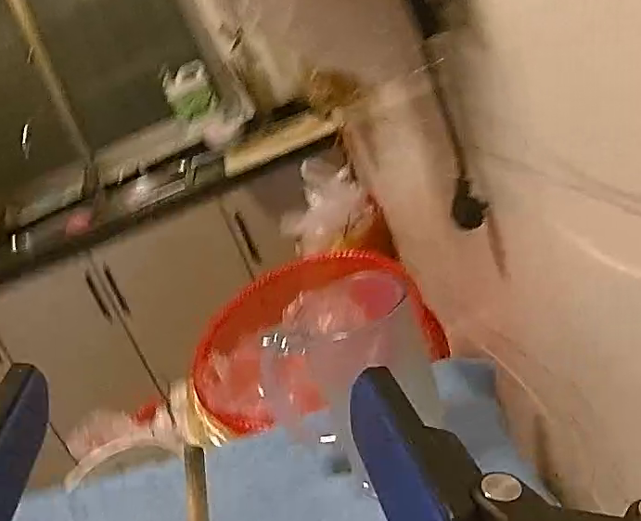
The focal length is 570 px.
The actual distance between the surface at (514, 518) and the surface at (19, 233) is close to 2.03 meters.
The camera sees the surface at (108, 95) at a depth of 1.86 meters.
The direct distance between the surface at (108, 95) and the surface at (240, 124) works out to 0.54 meters.
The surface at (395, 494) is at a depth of 0.10 meters.
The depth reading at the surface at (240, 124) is 1.73 meters.
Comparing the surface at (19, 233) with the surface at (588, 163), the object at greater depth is the surface at (19, 233).
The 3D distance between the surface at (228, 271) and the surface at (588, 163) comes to 1.17 meters.
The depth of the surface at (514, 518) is 0.08 meters.
